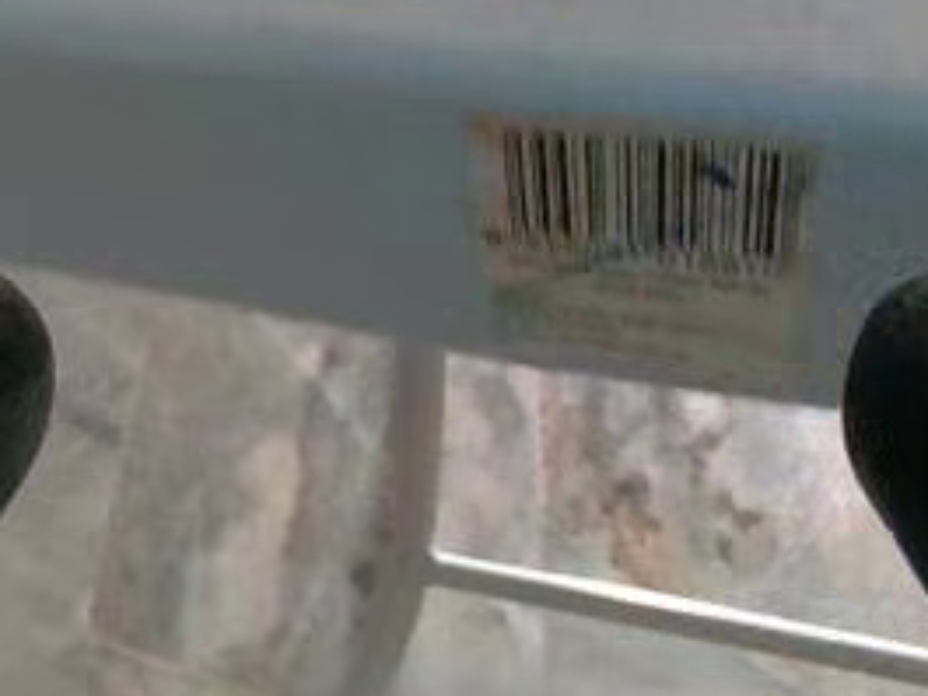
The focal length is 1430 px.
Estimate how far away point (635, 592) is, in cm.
93.4
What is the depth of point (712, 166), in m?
0.131
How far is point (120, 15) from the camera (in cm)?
14.9
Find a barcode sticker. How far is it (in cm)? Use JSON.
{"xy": [632, 243], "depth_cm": 14.0}
